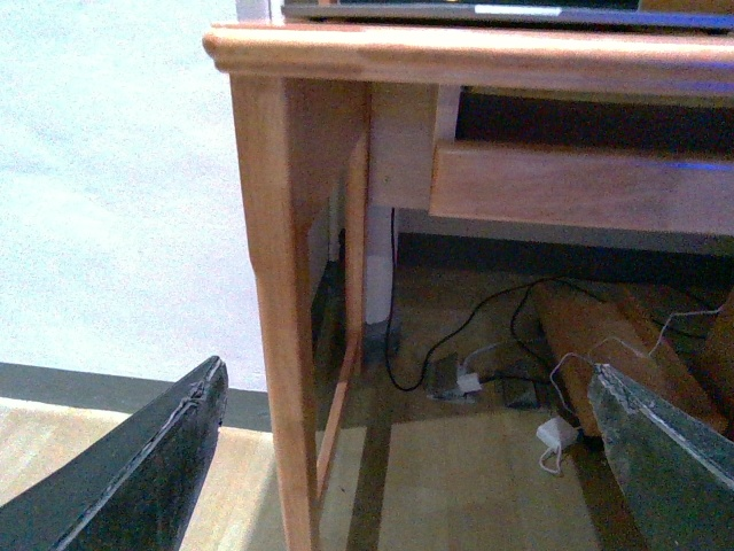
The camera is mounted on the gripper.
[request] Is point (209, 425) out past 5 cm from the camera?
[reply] Yes
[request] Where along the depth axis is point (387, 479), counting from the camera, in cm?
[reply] 86.9 cm
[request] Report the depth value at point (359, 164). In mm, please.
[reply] 819 mm
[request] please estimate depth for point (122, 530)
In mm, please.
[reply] 65 mm
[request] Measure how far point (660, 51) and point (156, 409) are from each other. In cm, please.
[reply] 29.0 cm
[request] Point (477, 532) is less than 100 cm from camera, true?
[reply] Yes
